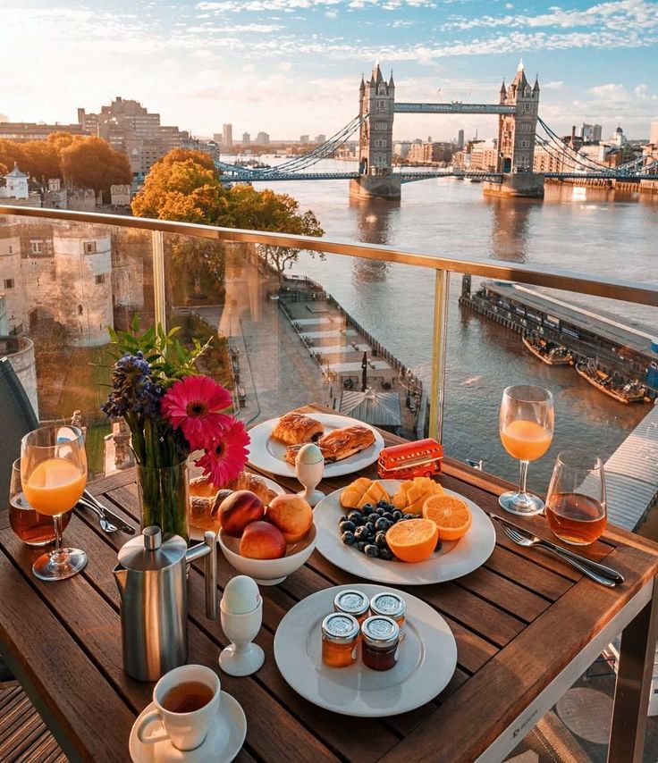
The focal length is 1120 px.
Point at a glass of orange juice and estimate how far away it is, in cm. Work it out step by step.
Location: (54, 489)
Edge pixels: (51, 426), (58, 578)
Apparent span = sqrt((58 - 51)^2 + (578 - 426)^2) = 152 px
Real span: about 19.1 cm
Depth = focal length * real span / apparent span = 1120 * 19.1 / 152 = 140.7 cm
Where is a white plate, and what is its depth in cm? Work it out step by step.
Location: (358, 678)
Edge pixels: (274, 653), (455, 666)
Apparent span = sqrt((455 - 274)^2 + (666 - 653)^2) = 181 px
Real span: about 19.9 cm
Depth = focal length * real span / apparent span = 1120 * 19.9 / 181 = 123.1 cm
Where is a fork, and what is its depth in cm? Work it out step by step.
Location: (563, 554)
Edge pixels: (492, 517), (622, 582)
Apparent span = sqrt((622 - 492)^2 + (582 - 517)^2) = 145 px
Real span: about 18.8 cm
Depth = focal length * real span / apparent span = 1120 * 18.8 / 145 = 145.2 cm
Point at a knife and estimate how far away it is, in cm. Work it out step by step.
Location: (563, 551)
Edge pixels: (492, 515), (622, 580)
Apparent span = sqrt((622 - 492)^2 + (580 - 515)^2) = 145 px
Real span: about 18.7 cm
Depth = focal length * real span / apparent span = 1120 * 18.7 / 145 = 144.4 cm
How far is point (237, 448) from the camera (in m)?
1.326
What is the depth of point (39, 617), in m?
1.328
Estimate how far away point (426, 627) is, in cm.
128.7
